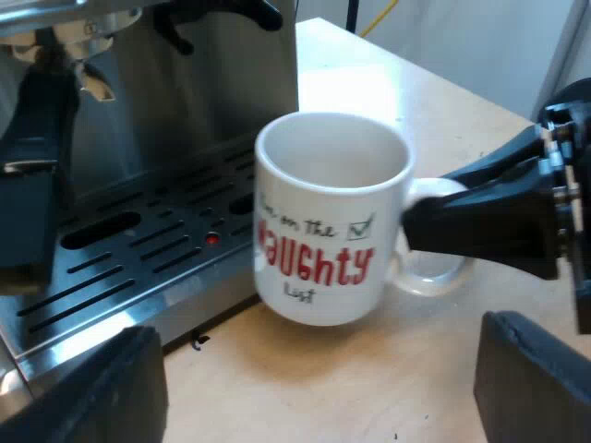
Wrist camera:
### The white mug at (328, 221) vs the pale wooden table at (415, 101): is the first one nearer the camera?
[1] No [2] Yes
2

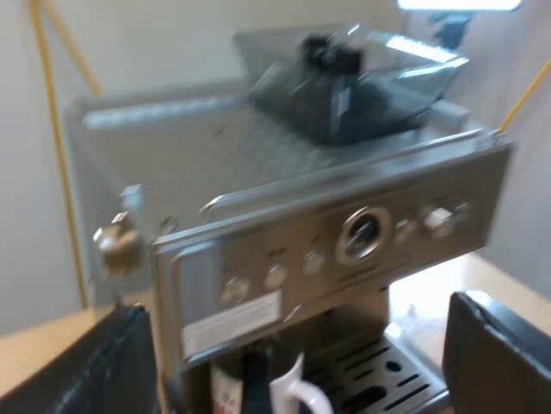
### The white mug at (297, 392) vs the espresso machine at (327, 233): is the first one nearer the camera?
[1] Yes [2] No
2

